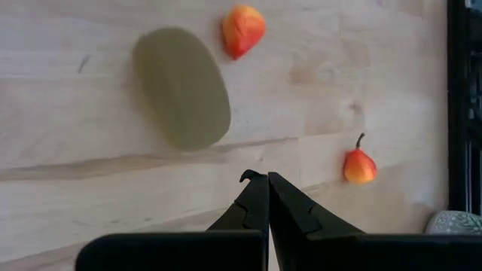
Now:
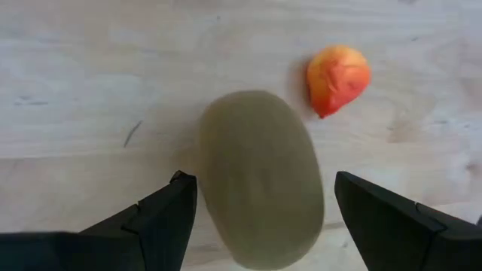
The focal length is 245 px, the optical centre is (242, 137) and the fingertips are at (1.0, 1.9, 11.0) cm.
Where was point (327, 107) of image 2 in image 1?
[237, 50]
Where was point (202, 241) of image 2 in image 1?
[146, 150]
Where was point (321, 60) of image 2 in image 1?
[230, 14]
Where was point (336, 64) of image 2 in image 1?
[240, 16]
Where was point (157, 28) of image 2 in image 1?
out of view
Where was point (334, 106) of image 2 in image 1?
[242, 49]
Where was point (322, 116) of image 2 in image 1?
[235, 58]
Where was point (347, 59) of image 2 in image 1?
[248, 13]
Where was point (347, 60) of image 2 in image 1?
[248, 13]
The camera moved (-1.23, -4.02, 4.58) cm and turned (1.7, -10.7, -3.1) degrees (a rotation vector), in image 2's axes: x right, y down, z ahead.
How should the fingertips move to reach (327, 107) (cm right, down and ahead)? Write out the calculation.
Same point in image 1: (237, 50)
Lens distortion: small
Corrected for the turn = (237, 50) rotated by (-1.7, 10.7, 3.1) degrees = (288, 58)
Shift in y = 58 - 107 = -49 px
Pixels from centre = 58 - 137 = -79 px
Depth = (focal length × move down - pixels from centre × move ahead) / shift = (245 × (-4.02) - (-79) × 4.58) / (-49) = (-984.9 - (-361.82)) / (-49) = -623.08 / (-49) = 12.7 cm
Right of the camera = (x - centre x) × depth / focal length = (327 - 242) × 12.7 / 245 = 4.4 cm
Down from the camera = (y - centre y) × depth / focal length = (107 - 137) × 12.7 / 245 = -1.6 cm
Offset = (right, down, depth) - fingertips = (4.4, -1.6, 12.7) - (1.0, 1.9, 11.0) = (3.4, -3.5, 1.7) cm
Between the fingers? no
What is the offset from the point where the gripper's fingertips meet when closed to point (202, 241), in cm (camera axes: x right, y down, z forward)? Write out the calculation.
Same point in image 1: (146, 150)
Lens distortion: small
Corrected for the turn = (146, 150) rotated by (-1.7, 10.7, 3.1) degrees = (195, 153)
Shift in y = 153 - 241 = -88 px
Pixels from centre = 153 - 137 = 16 px
Depth = (focal length × move down - pixels from centre × move ahead) / shift = (245 × (-4.02) - 16 × 4.58) / (-88) = (-984.9 - 73.28) / (-88) = -1058.18 / (-88) = 12.0 cm
Right of the camera = (x - centre x) × depth / focal length = (202 - 242) × 12.0 / 245 = -2.0 cm
Down from the camera = (y - centre y) × depth / focal length = (241 - 137) × 12.0 / 245 = 5.1 cm
Offset = (right, down, depth) - fingertips = (-2.0, 5.1, 12.0) - (1.0, 1.9, 11.0) = (-3.0, 3.2, 1.0) cm
Between the fingers? no
